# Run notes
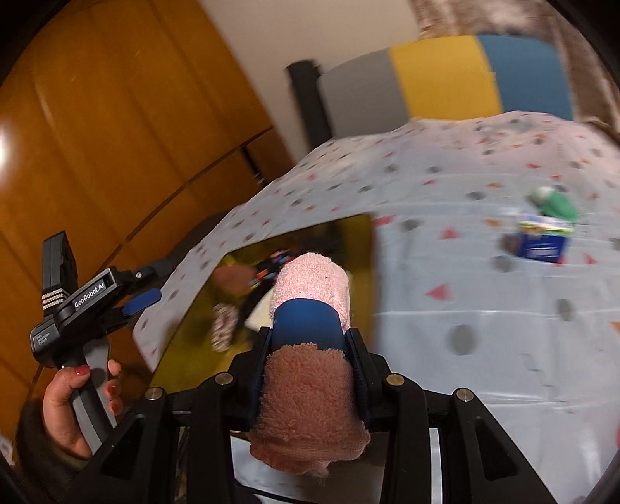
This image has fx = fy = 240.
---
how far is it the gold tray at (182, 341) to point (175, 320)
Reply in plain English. The distance separating the gold tray at (182, 341) and point (175, 320) is roughly 15.1 cm.
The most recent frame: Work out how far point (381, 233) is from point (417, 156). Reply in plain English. The distance of point (381, 233) from point (417, 156) is about 31.4 cm.
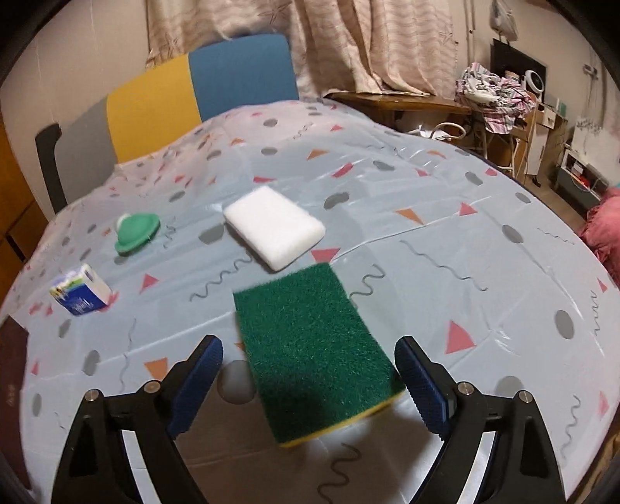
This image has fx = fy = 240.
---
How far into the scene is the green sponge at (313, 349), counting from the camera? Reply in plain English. The green sponge at (313, 349) sits 11.7 cm from the camera.
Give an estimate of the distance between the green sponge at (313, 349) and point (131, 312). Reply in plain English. The straight-line distance between the green sponge at (313, 349) and point (131, 312) is 18.6 cm.
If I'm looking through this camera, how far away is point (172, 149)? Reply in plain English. In camera coordinates, point (172, 149) has a depth of 59.1 cm.
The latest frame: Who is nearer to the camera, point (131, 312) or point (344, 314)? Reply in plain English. Looking at point (131, 312) and point (344, 314), the camera sits closer to point (344, 314).
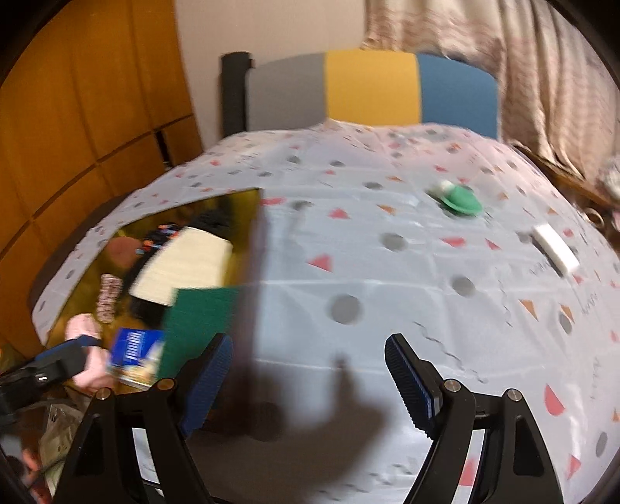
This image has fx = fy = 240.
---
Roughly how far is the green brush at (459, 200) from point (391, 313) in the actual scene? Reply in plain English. From the green brush at (459, 200) to point (391, 313) it is 23.4 cm.
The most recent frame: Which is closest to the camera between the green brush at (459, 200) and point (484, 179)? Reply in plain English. For the green brush at (459, 200) versus point (484, 179), closer to the camera is the green brush at (459, 200).
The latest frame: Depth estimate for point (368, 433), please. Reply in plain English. The distance from the camera to point (368, 433) comes out to 13.0 cm.
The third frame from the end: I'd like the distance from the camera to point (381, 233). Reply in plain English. From where the picture was taken, point (381, 233) is about 33.3 cm away.
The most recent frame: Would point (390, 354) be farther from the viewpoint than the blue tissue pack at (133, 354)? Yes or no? No.
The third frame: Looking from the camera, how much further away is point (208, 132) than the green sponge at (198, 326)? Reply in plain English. Measured from the camera, point (208, 132) sits behind the green sponge at (198, 326) by 108.0 cm.
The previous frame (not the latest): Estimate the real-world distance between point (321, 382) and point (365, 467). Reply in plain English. The straight-line distance between point (321, 382) and point (365, 467) is 5.9 cm.
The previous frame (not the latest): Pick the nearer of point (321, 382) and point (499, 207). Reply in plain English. Of point (321, 382) and point (499, 207), the camera is closer to point (321, 382).
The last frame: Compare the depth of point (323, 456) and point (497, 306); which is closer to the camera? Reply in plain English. Point (323, 456) and point (497, 306) differ in depth, and the closer of them is point (323, 456).
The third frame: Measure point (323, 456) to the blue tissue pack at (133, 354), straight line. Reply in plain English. The straight-line distance between point (323, 456) and the blue tissue pack at (133, 354) is 16.9 cm.
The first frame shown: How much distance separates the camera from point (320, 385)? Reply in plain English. The picture puts point (320, 385) at a depth of 8.0 cm.
